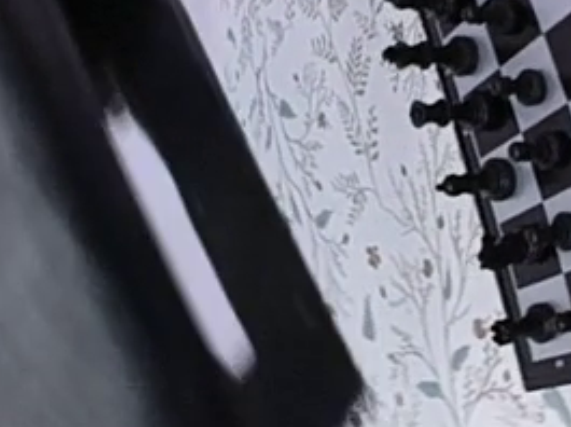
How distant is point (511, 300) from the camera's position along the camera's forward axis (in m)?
0.321

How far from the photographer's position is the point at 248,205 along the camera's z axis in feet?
0.300

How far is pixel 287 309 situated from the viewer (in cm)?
8.6

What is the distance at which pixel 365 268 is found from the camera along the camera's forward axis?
0.479 metres

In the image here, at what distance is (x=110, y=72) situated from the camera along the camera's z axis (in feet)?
0.344

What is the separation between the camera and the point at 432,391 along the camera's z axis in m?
0.418

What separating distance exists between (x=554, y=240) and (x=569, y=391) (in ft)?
0.252

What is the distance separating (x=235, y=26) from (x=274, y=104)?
0.108 metres

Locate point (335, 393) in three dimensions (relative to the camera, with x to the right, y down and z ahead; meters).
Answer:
(0.006, 0.021, 0.083)

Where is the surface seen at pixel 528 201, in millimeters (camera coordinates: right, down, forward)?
(104, -6, 304)

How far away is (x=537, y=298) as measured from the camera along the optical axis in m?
0.303

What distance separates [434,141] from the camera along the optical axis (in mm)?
392

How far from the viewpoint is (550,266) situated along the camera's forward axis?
0.295 m

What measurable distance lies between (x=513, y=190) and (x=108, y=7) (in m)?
0.243

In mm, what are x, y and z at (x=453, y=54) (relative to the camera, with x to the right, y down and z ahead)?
(77, -73, 328)

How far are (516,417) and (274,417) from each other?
300 millimetres
